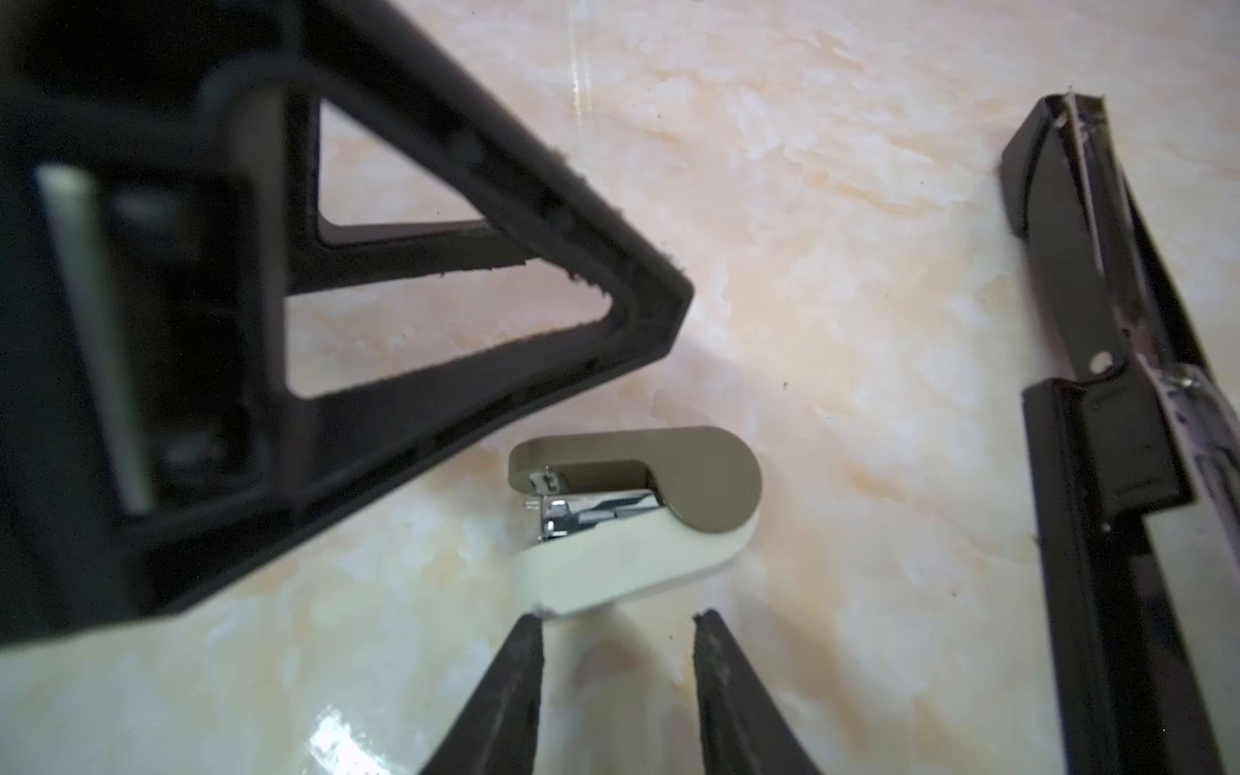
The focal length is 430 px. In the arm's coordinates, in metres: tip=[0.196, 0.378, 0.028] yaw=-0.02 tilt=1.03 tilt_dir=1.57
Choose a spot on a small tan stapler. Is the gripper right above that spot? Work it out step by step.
Small tan stapler: at (638, 511)
Spot straight below the gripper: (615, 643)
Offset right in the image ~ 0.006 m
Offset up in the image ~ 0.026 m
Image right, in the arm's axes = (cos(yaw), sin(yaw)) = (cos(-0.02), sin(-0.02)) = (1.000, -0.020)
Image up, in the arm's axes = (-sin(yaw), cos(yaw)) = (0.020, 1.000)
Move = offset right * image right + offset up * image up = 0.006 * (1.000, -0.020) + 0.026 * (0.020, 1.000) = (0.007, 0.026) m
New position = tip + move = (0.196, 0.378) + (0.007, 0.026) = (0.203, 0.404) m
Length of the move = sqrt(0.007**2 + 0.026**2) = 0.027 m
Lined up (within 0.02 m)? 0.027 >= 0.02, so no
